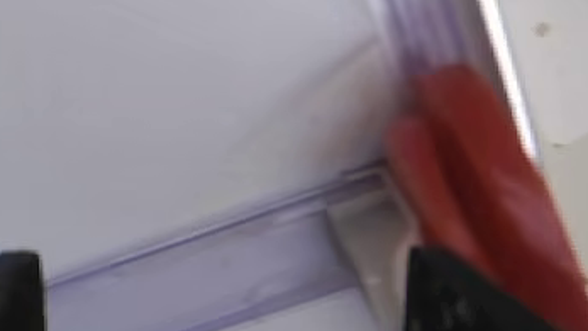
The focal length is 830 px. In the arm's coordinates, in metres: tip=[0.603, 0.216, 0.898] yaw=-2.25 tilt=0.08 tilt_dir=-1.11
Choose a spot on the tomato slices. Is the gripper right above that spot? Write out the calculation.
Tomato slices: pixel (490, 209)
Where the gripper would land: (205, 93)
Gap right in the picture ~ 0.060 m
Gap up in the picture ~ -0.011 m
Picture right, in the arm's axes = (cos(yaw), sin(yaw)) = (cos(-2.25), sin(-2.25)) = (-0.628, -0.778)
Picture up, in the arm's axes = (-sin(yaw), cos(yaw)) = (0.778, -0.628)
Move = gap right * picture right + gap up * picture up = 0.060 * (-0.628, -0.778) + (-0.011) * (0.778, -0.628) = (-0.046, -0.040) m
Target = tip + move = (0.603, 0.216) + (-0.046, -0.040) = (0.557, 0.176) m
Distance to move = sqrt((-0.046)**2 + (-0.040)**2) = 0.061 m
Lined up (within 0.02 m)? 0.061 >= 0.02, so no
